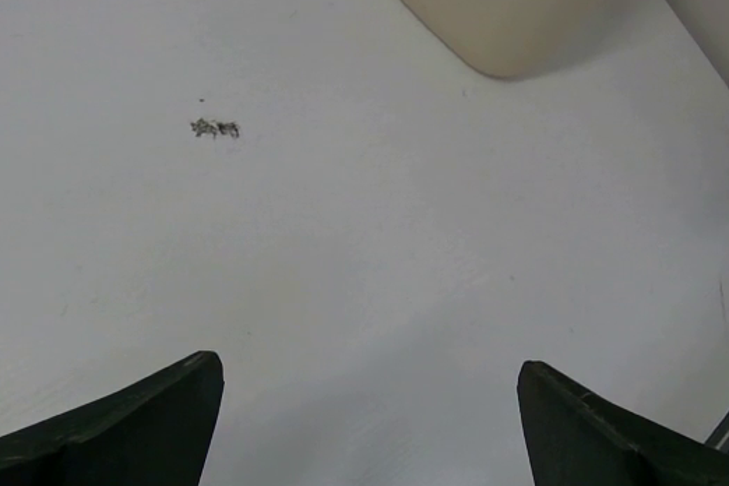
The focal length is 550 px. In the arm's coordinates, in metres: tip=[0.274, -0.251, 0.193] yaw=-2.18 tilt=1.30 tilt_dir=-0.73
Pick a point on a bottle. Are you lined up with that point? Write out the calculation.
Bottle: pixel (503, 17)
Going straight down, the gripper lands at: (254, 450)
Offset right in the picture ≈ 0.146 m
Offset up in the picture ≈ 0.330 m
Picture right, in the arm's axes = (cos(yaw), sin(yaw)) = (cos(-2.18), sin(-2.18)) = (-0.572, -0.820)
Picture up, in the arm's axes = (-sin(yaw), cos(yaw)) = (0.820, -0.572)
Move = offset right × picture right + offset up × picture up = 0.146 × (-0.572, -0.820) + 0.330 × (0.820, -0.572) = (0.187, -0.308) m
Target = tip + move = (0.274, -0.251) + (0.187, -0.308) = (0.461, -0.559) m
Length of the move = √(0.187² + (-0.308)²) = 0.360 m
Lined up (within 0.02 m)? 0.360 ≥ 0.02, so no
